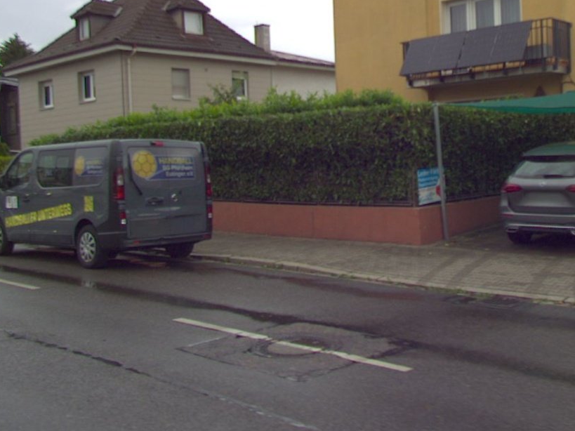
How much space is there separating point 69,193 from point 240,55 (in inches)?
888

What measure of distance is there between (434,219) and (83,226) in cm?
568

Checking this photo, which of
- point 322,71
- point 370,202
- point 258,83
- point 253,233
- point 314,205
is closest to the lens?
point 370,202

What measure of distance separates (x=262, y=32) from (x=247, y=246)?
23.3 m

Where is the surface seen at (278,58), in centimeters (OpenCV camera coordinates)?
(-49, -834, 3795)

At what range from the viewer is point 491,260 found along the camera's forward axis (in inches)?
400

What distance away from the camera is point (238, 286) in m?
14.9

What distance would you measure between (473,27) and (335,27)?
4653 millimetres

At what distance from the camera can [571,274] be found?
893 centimetres

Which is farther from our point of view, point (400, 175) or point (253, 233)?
point (253, 233)

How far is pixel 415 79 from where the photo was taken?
1924 centimetres

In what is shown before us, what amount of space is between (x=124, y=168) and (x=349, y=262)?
365 cm

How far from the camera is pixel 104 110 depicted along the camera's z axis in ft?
98.1

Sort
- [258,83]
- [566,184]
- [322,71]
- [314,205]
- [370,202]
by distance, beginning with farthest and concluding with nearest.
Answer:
1. [322,71]
2. [258,83]
3. [314,205]
4. [370,202]
5. [566,184]

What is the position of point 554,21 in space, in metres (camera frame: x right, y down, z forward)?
(6.54, -4.62, 16.40)

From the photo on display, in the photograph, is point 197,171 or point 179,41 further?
point 179,41

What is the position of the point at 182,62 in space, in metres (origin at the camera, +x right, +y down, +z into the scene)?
(-4.56, -6.54, 30.84)

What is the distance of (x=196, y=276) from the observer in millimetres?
10388

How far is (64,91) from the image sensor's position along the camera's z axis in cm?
3231

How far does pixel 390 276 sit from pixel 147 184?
396 centimetres

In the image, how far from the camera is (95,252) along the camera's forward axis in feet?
35.8

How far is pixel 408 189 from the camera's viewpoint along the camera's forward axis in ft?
38.6

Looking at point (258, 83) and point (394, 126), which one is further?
point (258, 83)
